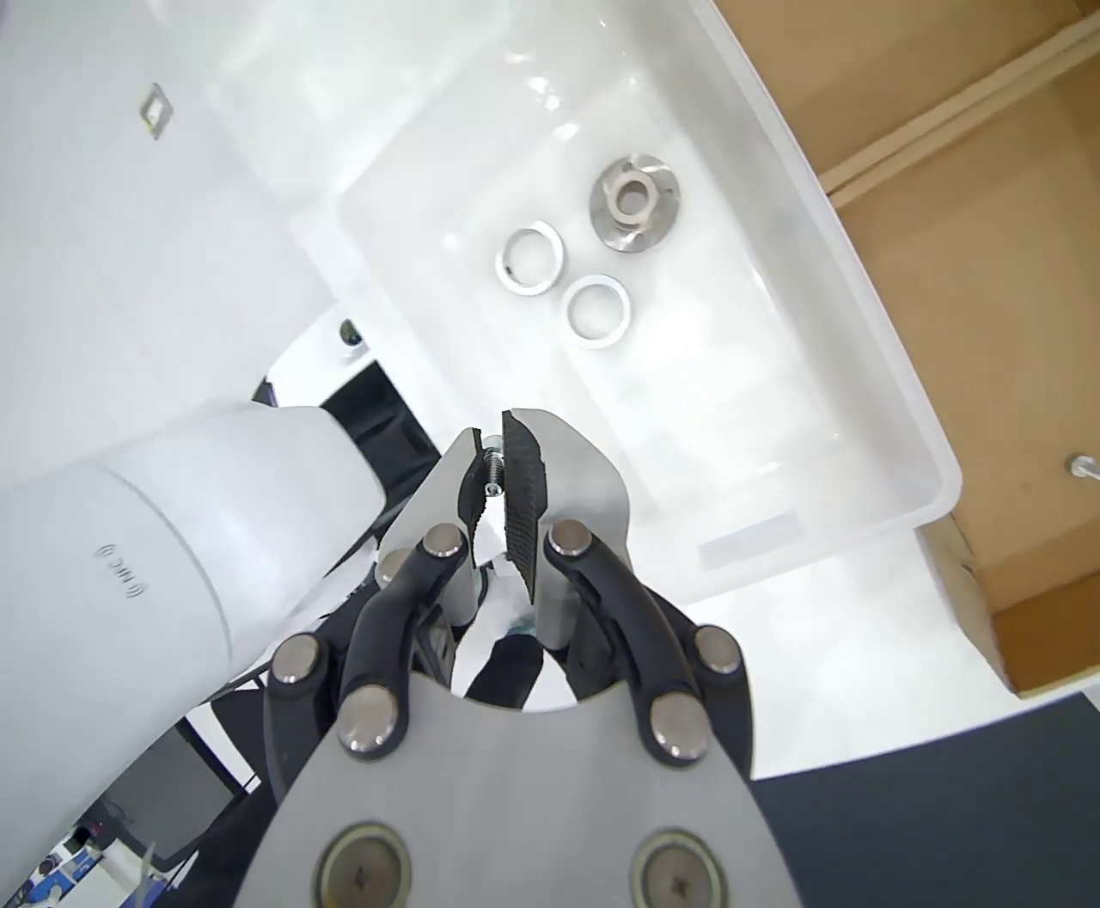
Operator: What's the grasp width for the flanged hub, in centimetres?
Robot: Approximately 5.6 centimeters.
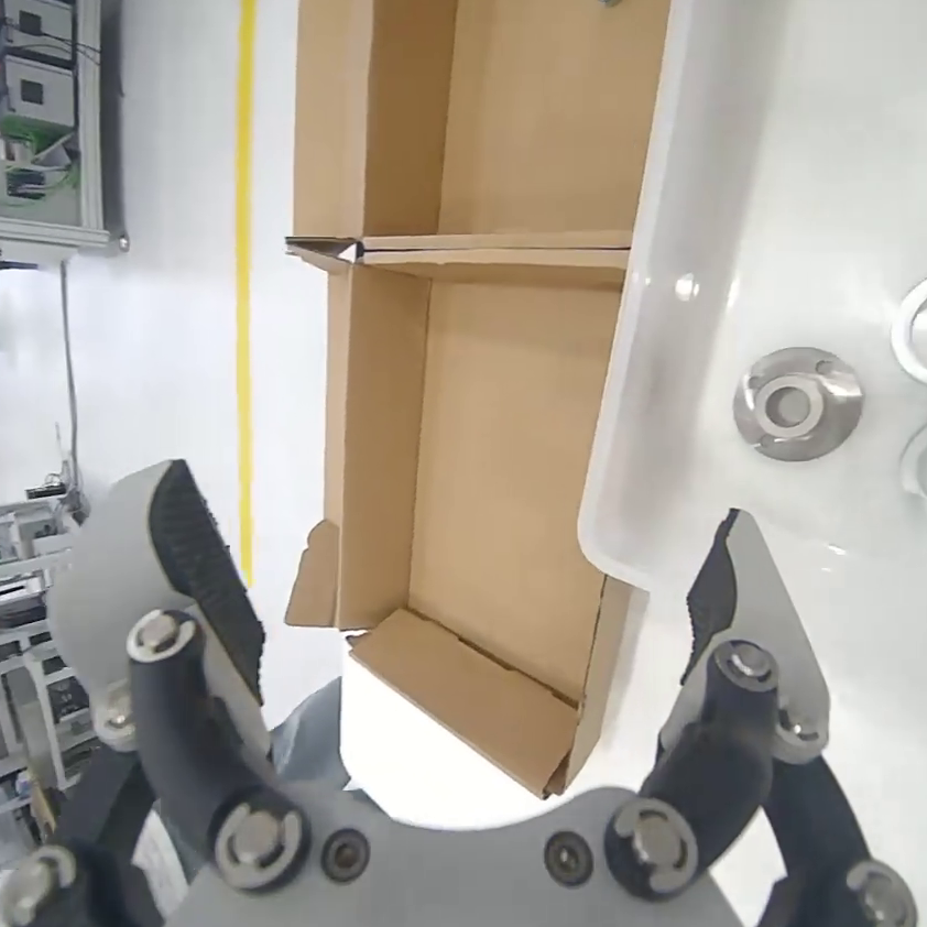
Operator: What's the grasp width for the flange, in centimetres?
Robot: Approximately 5.4 centimeters.
